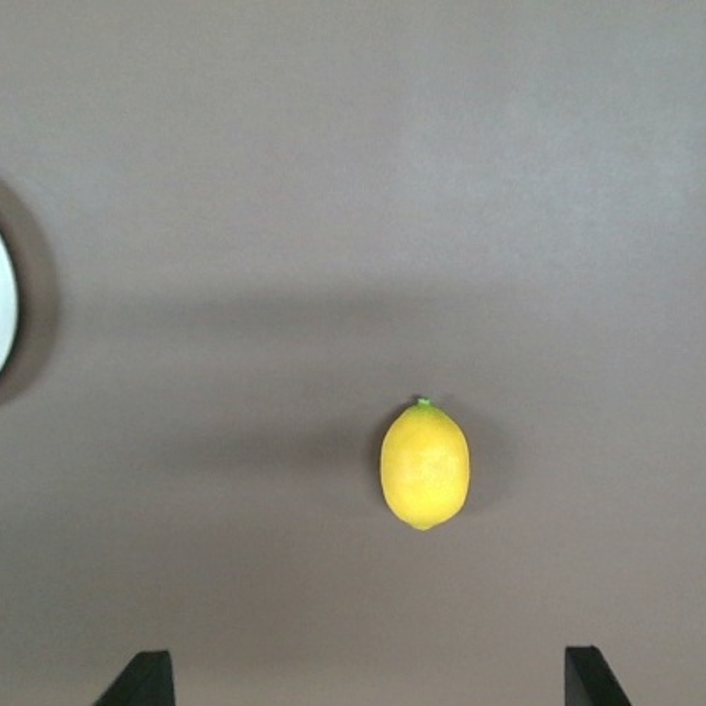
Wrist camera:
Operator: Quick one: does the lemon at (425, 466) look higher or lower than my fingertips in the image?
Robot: higher
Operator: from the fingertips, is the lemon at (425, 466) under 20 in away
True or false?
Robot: true
